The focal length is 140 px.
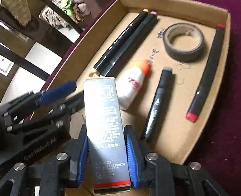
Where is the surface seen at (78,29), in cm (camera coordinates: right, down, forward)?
(-23.5, -39.0, 72.6)

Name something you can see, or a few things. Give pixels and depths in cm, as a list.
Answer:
- white glue bottle (132, 85): 16.1 cm
- grey box (105, 125): 10.4 cm
- shorter black marker (159, 104): 15.3 cm
- cardboard tray (174, 3): 17.7 cm
- red-tipped marker (208, 73): 14.2 cm

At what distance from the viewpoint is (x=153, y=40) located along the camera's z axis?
202 millimetres

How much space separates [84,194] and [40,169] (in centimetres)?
11.4

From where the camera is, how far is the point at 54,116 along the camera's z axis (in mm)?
127

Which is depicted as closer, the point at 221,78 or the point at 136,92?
the point at 221,78

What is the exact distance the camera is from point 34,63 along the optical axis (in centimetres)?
201.1

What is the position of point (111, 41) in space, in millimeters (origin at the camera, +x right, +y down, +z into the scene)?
(-15, -100, 243)

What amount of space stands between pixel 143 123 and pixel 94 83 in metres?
0.08

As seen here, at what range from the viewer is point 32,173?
6.1 cm

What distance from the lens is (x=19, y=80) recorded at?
2051mm

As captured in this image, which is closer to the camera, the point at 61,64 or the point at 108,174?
the point at 108,174

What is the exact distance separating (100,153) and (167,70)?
121mm

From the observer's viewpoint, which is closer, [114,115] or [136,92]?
[114,115]

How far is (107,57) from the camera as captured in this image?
211 mm

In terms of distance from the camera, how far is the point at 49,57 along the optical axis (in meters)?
1.81

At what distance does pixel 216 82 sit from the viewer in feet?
0.40

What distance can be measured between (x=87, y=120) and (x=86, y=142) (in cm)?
1.7
